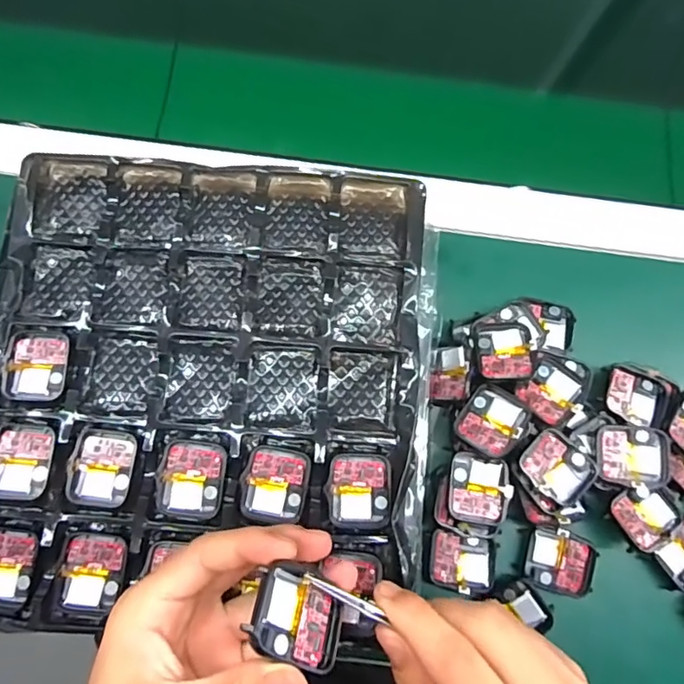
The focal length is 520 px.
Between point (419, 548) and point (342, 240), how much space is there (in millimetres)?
202

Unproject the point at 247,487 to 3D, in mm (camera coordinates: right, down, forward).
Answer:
(-55, 83, 301)

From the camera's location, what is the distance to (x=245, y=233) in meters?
0.333

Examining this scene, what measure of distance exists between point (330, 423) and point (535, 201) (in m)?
0.246

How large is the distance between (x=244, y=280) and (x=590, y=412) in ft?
0.815

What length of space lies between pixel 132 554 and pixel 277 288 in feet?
0.577

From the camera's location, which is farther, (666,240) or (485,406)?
(666,240)

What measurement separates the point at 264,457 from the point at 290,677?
12.1 cm

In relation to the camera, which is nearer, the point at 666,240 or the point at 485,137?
the point at 666,240

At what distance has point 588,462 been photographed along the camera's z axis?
0.343 meters

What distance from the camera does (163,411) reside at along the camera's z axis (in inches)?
12.02

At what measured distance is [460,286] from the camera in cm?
38.4

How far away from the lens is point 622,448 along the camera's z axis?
347 millimetres

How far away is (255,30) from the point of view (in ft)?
2.611

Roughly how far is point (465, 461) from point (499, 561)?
77 millimetres

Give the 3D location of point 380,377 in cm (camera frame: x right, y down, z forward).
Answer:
(2.3, 2.2, 32.1)

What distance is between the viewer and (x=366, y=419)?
0.316 metres

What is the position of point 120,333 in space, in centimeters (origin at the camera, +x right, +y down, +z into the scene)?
(-13.8, -0.5, 31.9)

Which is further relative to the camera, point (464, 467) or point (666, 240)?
point (666, 240)

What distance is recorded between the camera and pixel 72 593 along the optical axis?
285 mm

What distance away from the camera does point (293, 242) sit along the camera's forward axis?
0.334 metres

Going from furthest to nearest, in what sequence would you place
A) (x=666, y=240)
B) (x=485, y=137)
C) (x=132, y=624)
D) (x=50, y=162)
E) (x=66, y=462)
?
(x=485, y=137) > (x=666, y=240) > (x=50, y=162) > (x=66, y=462) > (x=132, y=624)

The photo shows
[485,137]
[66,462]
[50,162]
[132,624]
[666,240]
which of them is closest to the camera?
[132,624]
